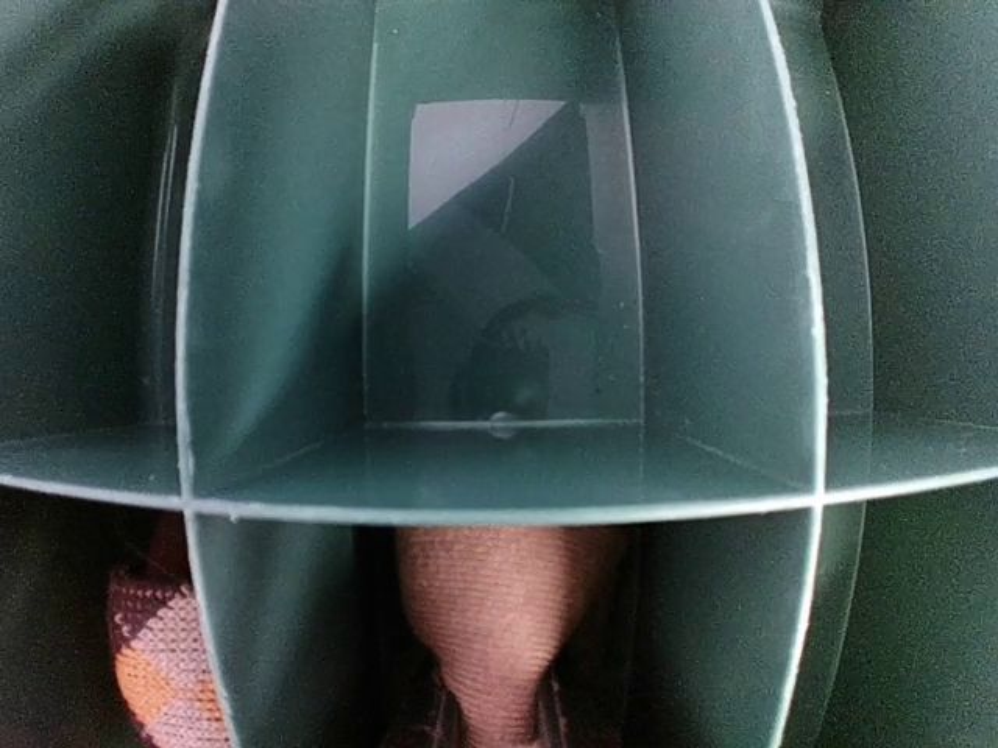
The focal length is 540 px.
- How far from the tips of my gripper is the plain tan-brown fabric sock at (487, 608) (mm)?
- Around 29 millimetres to the plain tan-brown fabric sock at (487, 608).
